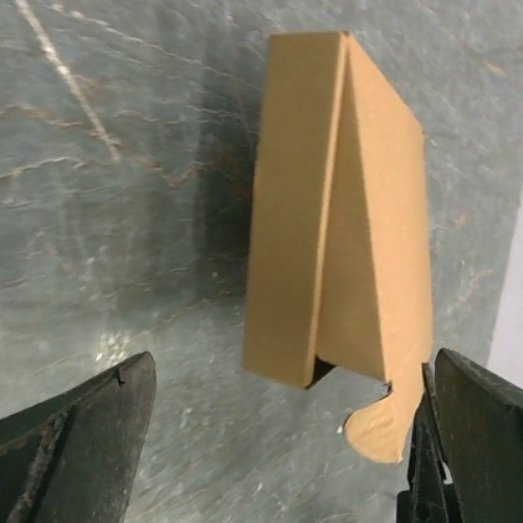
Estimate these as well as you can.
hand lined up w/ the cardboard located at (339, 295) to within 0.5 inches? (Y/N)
N
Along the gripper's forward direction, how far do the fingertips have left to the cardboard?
Around 1.6 inches
